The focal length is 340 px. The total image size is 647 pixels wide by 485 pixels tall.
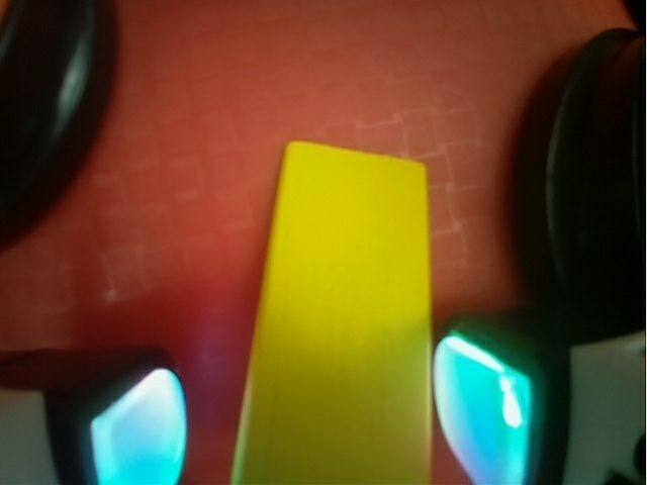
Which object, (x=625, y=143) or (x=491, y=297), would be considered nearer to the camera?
(x=625, y=143)

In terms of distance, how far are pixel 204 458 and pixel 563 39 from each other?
0.123 meters

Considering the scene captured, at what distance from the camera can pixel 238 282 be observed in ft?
0.216

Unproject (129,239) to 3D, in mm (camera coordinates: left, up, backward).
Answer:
(35, 1, -64)

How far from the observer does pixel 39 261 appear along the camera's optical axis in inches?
2.48

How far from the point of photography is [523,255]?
68mm

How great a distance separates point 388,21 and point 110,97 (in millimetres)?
59

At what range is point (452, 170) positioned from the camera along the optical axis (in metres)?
0.069

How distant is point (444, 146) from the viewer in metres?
0.068

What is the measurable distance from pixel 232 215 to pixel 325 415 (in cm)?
4.0

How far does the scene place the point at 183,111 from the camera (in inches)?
2.57

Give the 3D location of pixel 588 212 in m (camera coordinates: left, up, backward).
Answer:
(-0.050, 0.006, -0.055)

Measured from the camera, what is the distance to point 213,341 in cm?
6.5

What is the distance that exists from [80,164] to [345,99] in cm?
5.4

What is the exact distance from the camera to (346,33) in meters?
0.068

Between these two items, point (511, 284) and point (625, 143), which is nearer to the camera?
point (625, 143)

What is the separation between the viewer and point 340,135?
0.067 m

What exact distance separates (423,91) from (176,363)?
75 mm

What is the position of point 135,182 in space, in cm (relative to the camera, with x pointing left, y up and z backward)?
(3.4, 1.3, -6.4)

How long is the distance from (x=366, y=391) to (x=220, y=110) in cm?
5.9
